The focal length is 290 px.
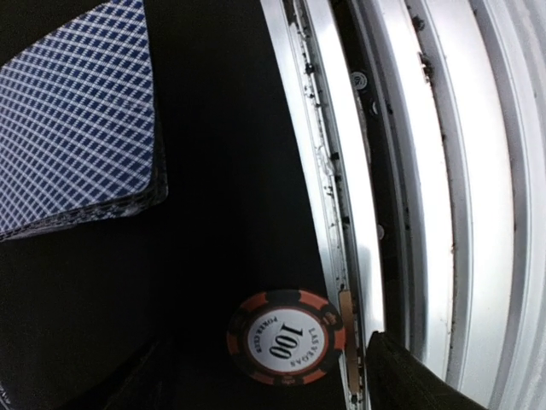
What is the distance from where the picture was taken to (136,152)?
65mm

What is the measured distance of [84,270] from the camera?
9.5 cm

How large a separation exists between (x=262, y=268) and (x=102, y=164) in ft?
0.181

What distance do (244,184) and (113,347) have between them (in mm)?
88

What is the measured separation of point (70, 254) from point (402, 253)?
0.406ft

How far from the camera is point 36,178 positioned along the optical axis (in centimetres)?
6.7

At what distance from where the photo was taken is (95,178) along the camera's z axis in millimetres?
65

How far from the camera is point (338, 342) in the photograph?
87 mm

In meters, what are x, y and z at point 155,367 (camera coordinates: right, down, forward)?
(-0.034, 0.050, 0.073)

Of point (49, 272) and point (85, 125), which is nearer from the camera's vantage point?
point (85, 125)

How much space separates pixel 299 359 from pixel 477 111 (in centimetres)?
10.3

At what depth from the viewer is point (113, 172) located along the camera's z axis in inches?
2.55

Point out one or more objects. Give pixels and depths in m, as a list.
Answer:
- card deck [77, 128]: 0.067 m
- metal table rail [409, 171]: 0.083 m

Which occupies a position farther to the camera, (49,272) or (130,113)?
(49,272)

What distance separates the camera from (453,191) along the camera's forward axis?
8.1 cm

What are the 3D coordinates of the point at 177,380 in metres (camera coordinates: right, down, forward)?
(-0.037, 0.071, 0.097)

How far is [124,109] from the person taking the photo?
0.067 m
